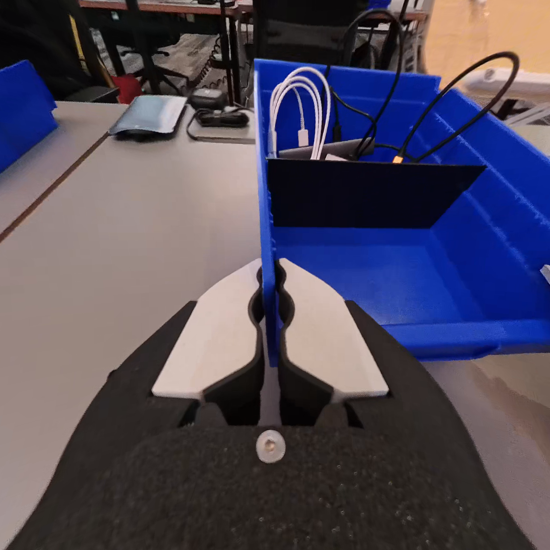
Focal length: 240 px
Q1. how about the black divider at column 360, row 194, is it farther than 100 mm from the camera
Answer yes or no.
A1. Yes.

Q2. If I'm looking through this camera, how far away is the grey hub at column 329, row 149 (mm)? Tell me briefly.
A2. About 286 mm.

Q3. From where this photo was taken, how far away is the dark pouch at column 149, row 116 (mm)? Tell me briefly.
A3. Looks like 467 mm.

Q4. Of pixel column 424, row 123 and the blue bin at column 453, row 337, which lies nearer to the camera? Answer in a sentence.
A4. It's the blue bin at column 453, row 337.

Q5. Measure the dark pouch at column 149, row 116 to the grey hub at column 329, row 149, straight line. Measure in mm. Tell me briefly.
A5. Looks like 386 mm.

